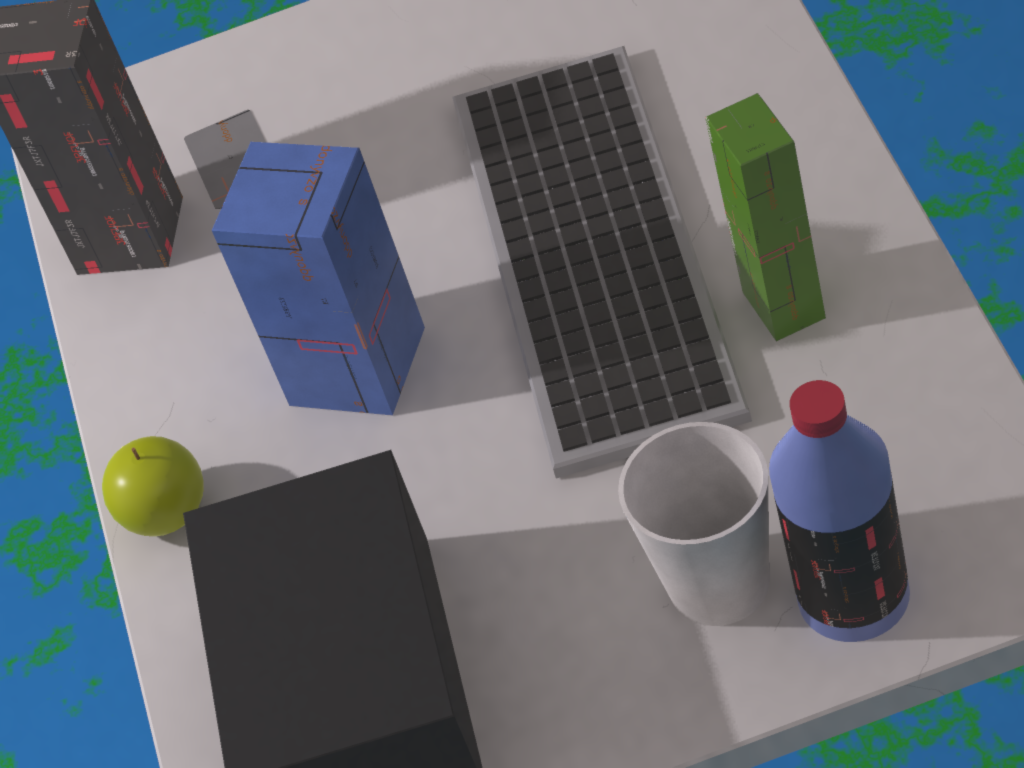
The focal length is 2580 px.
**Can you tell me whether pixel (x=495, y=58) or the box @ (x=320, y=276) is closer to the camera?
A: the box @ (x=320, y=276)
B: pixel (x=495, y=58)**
A

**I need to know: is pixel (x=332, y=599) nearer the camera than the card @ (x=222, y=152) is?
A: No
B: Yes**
B

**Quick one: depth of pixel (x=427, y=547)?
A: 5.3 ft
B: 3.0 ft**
A

